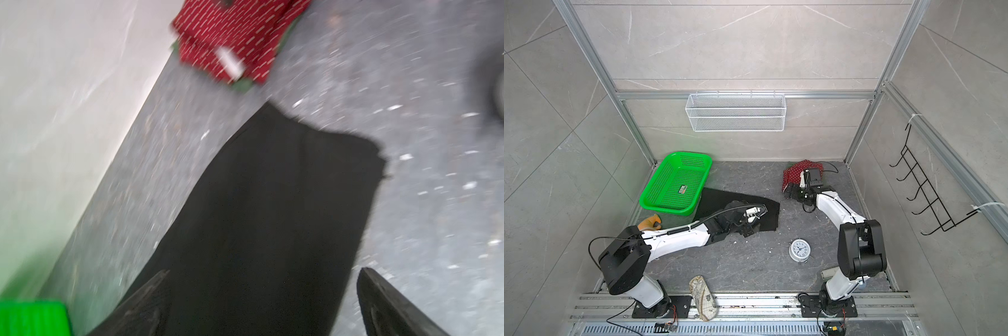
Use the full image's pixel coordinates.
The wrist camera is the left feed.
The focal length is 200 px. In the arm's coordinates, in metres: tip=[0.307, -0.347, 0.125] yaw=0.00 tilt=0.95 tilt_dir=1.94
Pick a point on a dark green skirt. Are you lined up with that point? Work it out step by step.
Dark green skirt: at (242, 85)
Spot straight below the gripper: (319, 272)
Gap right in the image ≈ -0.084 m
Gap up in the image ≈ 0.233 m
Image right, in the arm's axes = (cos(yaw), sin(yaw)) = (cos(0.00), sin(0.00)) = (1.000, 0.000)
Image up, in the arm's axes = (-sin(yaw), cos(yaw)) = (0.000, 1.000)
Move = gap right × image right + gap up × image up = -0.084 × (1.000, 0.000) + 0.233 × (0.000, 1.000) = (-0.084, 0.233) m
New position = tip + move = (0.307, -0.347) + (-0.084, 0.233) = (0.223, -0.114) m
Distance to move = √((-0.084)² + 0.233²) = 0.248 m
Lined up (within 0.02 m)? 0.248 ≥ 0.02, so no
